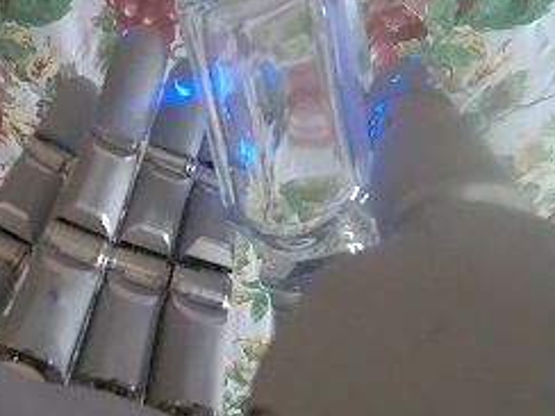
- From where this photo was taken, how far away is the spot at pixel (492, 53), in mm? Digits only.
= 519
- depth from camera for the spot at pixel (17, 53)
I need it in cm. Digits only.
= 48.5
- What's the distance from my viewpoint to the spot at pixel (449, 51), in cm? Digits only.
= 51.7
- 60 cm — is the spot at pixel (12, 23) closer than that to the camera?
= Yes
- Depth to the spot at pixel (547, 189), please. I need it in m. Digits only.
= 0.575
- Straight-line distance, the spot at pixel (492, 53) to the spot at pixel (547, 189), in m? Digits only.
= 0.145
